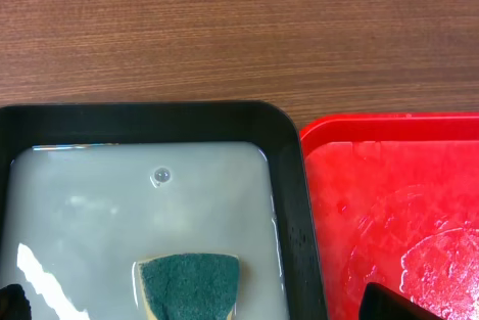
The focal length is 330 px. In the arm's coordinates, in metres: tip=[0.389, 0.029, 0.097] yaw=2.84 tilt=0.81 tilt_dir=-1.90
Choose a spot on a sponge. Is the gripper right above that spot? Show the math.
Sponge: pixel (189, 281)
Where the gripper would land: (188, 304)
Offset right in the image: about 0.000 m
Offset up in the image: about 0.013 m
Image right, in the arm's axes = (cos(yaw), sin(yaw)) = (cos(2.84), sin(2.84)) = (-0.955, 0.297)
Image up, in the arm's axes = (-sin(yaw), cos(yaw)) = (-0.297, -0.955)
Move = offset right * image right + offset up * image up = 0.000 * (-0.955, 0.297) + 0.013 * (-0.297, -0.955) = (-0.004, -0.012) m
Target = tip + move = (0.389, 0.029) + (-0.004, -0.012) = (0.385, 0.017) m
Length of the move = sqrt((-0.004)^2 + (-0.012)^2) = 0.013 m
Lined up (within 0.02 m)? 0.013 < 0.02, so yes
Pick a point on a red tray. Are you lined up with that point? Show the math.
Red tray: pixel (414, 174)
Where the gripper would land: (188, 304)
Offset right in the image: about 0.154 m
Offset up in the image: about 0.086 m
Image right, in the arm's axes = (cos(yaw), sin(yaw)) = (cos(2.84), sin(2.84)) = (-0.955, 0.297)
Image up, in the arm's axes = (-sin(yaw), cos(yaw)) = (-0.297, -0.955)
Move = offset right * image right + offset up * image up = 0.154 * (-0.955, 0.297) + 0.086 * (-0.297, -0.955) = (-0.173, -0.036) m
Target = tip + move = (0.389, 0.029) + (-0.173, -0.036) = (0.216, -0.007) m
Length of the move = sqrt((-0.173)^2 + (-0.036)^2) = 0.177 m
Lined up (within 0.02 m)? 0.177 >= 0.02, so no
